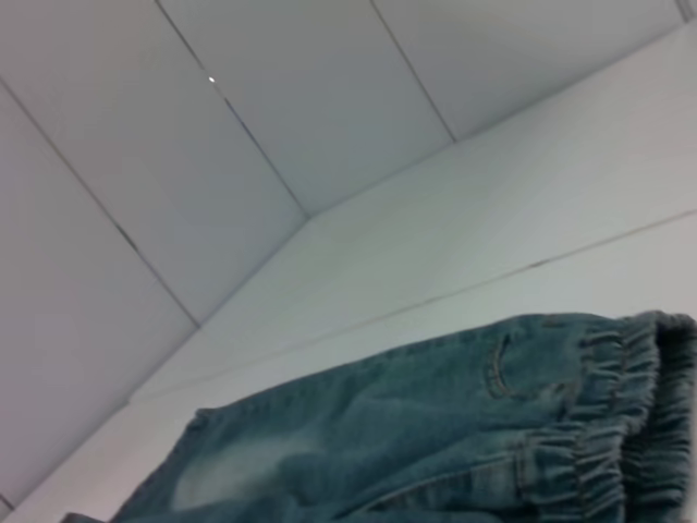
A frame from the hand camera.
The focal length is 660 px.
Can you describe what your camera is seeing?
A blue denim garment with a gathered elastic waistband lies on a white surface, with pale grey panels behind it.

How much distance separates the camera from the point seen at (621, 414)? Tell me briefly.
The point seen at (621, 414) sits about 11.0 in away.

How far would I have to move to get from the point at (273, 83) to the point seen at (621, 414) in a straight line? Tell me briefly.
Roughly 42.6 in in a straight line.

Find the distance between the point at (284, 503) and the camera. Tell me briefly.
Close to 16.2 in.

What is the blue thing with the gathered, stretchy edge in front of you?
A denim garment, probably jeans or shorts

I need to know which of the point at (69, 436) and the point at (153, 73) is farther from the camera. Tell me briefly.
The point at (153, 73) is further.

